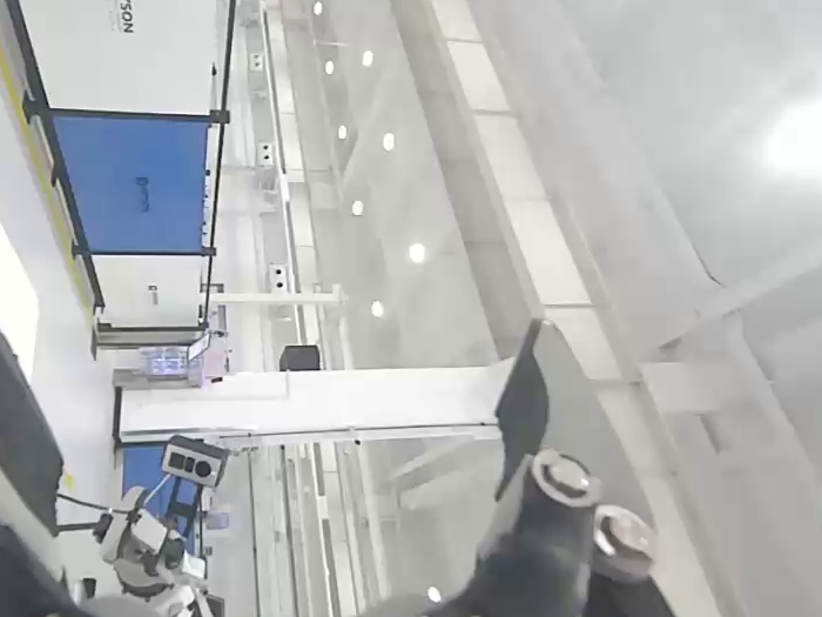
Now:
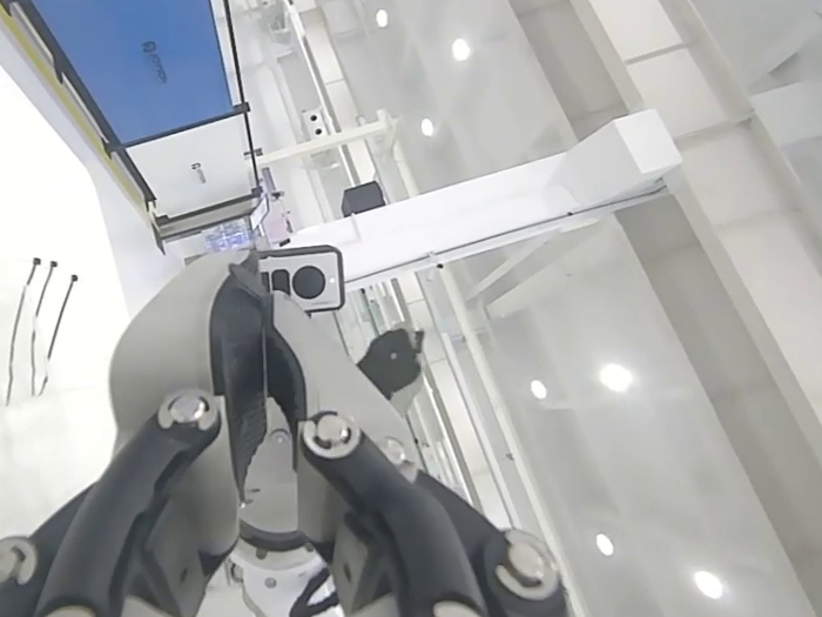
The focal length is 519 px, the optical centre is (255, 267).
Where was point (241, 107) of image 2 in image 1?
[208, 250]
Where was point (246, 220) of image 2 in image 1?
[185, 349]
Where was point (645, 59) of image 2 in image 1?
[560, 308]
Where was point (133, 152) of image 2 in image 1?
[97, 260]
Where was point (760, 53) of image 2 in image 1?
[649, 331]
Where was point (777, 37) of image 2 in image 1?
[663, 322]
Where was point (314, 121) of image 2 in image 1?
[278, 275]
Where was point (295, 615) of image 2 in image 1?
out of view
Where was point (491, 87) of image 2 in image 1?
[434, 293]
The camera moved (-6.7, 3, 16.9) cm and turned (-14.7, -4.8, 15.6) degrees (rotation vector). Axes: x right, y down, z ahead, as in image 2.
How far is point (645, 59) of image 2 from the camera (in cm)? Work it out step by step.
Same point in image 1: (560, 308)
Lens distortion: small
With the camera's turn undone = (560, 308) rotated by (14.7, 4.8, -15.6) degrees = (614, 75)
Disparity in x = 614 - 645 = -31 px
Pixels from centre = 614 - 255 = 359 px
Depth = (focal length × move right - pixels from centre × move ahead) / disparity = (519 × (-6.7) - 359 × 16.9) / (-31) = (-3477.3 - 6067.1) / (-31) = -9544.4 / (-31) = 307.9 cm
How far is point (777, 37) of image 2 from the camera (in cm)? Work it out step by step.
Same point in image 1: (663, 322)
Lens distortion: small
With the camera's turn undone = (663, 322) rotated by (14.7, 4.8, -15.6) degrees = (735, 57)
Disparity in x = 735 - 777 = -42 px
Pixels from centre = 735 - 255 = 480 px
Depth = (focal length × move right - pixels from centre × move ahead) / disparity = (519 × (-6.7) - 480 × 16.9) / (-42) = (-3477.3 - 8112) / (-42) = -11589.3 / (-42) = 275.9 cm
